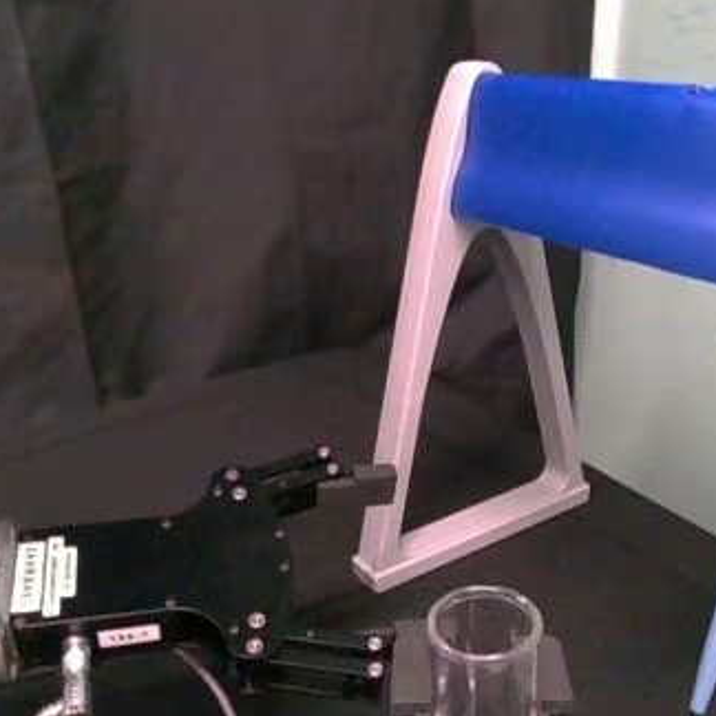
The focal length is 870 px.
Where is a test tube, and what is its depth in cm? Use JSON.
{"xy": [485, 630], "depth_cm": 14.5}
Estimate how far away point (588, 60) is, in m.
0.849
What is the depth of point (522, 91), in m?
0.401
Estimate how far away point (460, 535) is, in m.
0.532
